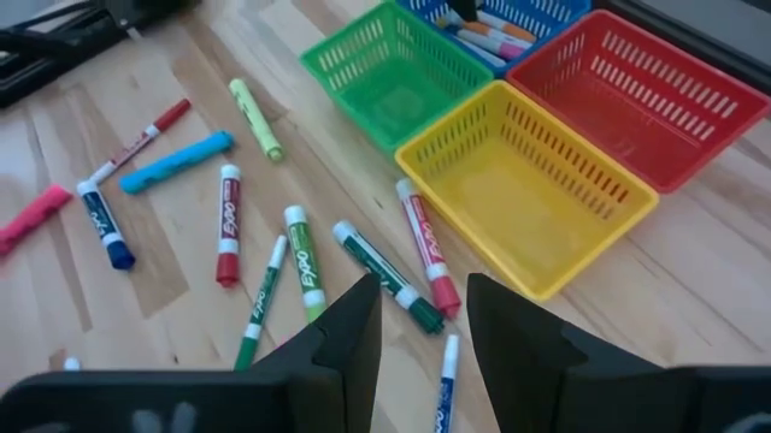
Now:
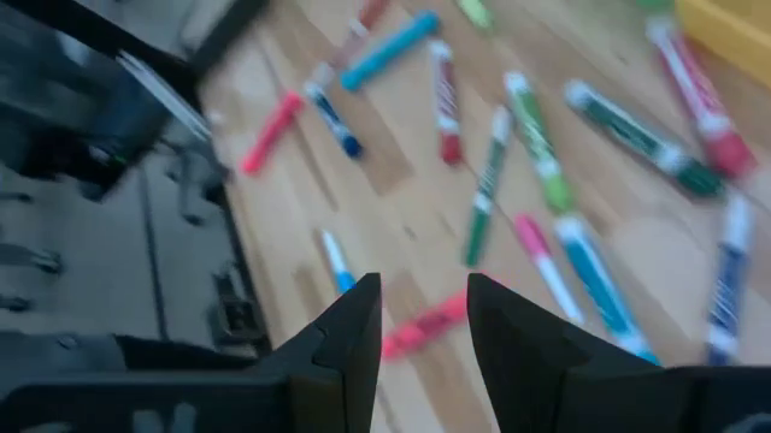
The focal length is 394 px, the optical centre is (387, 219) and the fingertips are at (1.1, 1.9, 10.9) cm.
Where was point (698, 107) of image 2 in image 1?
[427, 257]
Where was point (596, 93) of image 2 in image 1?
[358, 232]
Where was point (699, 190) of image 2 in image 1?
[427, 327]
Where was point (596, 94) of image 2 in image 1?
[355, 233]
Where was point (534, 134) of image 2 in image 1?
[303, 263]
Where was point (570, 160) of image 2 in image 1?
[332, 291]
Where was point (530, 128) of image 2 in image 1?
[300, 257]
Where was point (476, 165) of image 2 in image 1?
[252, 290]
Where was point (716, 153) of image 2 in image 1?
[440, 297]
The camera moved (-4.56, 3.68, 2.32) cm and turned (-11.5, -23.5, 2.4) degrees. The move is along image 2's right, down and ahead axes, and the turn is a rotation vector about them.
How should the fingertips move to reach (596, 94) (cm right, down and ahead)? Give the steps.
In image 1: (355, 233)
Lens distortion: small
With the camera's turn undone = (355, 233) rotated by (11.5, 23.5, -2.4) degrees = (522, 149)
Shift in x = 522 − 596 = -74 px
Pixels from centre = 522 − 387 = 135 px
Depth = (focal length × move right − pixels from centre × move ahead) ÷ shift = (394 × (-4.56) − 135 × 2.32) ÷ (-74) = (-1796.64 − 313.2) ÷ (-74) = -2109.84 ÷ (-74) = 28.5 cm
Right of the camera ≈ 15.3 cm
Down from the camera ≈ -9.2 cm
From the fingertips = (right, down, depth) − fingertips = (15.3, -9.2, 28.5) − (1.1, 1.9, 10.9) = (14.2, -11.1, 17.6) cm
Between the fingers? no
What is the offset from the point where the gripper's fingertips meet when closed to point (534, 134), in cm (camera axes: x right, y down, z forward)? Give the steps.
In image 1: (303, 263)
Lens distortion: small
With the camera's turn undone = (303, 263) rotated by (11.5, 23.5, -2.4) degrees = (468, 183)
Shift in x = 468 − 534 = -66 px
Pixels from centre = 468 − 387 = 81 px
Depth = (focal length × move right − pixels from centre × move ahead) ÷ shift = (394 × (-4.56) − 81 × 2.32) ÷ (-66) = (-1796.64 − 187.92) ÷ (-66) = -1984.56 ÷ (-66) = 30.1 cm
Right of the camera = (x − centre x) × depth ÷ focal length = (534 − 387) × 30.1 ÷ 394 = 11.2 cm
Down from the camera = (y − centre y) × depth ÷ focal length = (134 − 219) × 30.1 ÷ 394 = -6.5 cm
From the fingertips = (right, down, depth) − fingertips = (11.2, -6.5, 30.1) − (1.1, 1.9, 10.9) = (10.1, -8.4, 19.2) cm
Between the fingers? no
